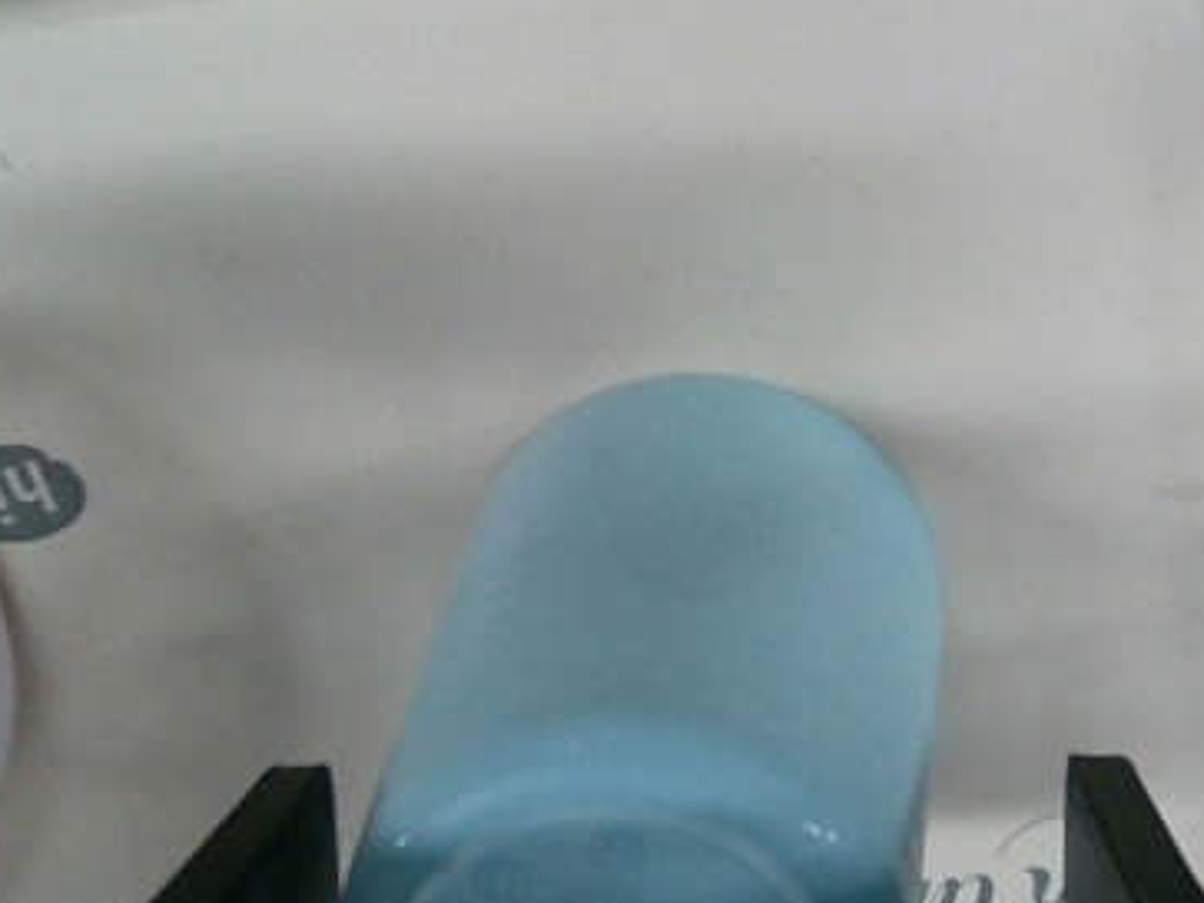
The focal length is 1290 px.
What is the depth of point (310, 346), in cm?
19.1
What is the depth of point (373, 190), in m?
0.186
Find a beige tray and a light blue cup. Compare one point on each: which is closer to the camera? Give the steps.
Beige tray: pixel (1175, 91), depth ≈ 18.0 cm
Light blue cup: pixel (658, 722), depth ≈ 11.6 cm
Comparison: 11.6 < 18.0
Closer to the camera: light blue cup
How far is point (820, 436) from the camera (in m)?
0.184
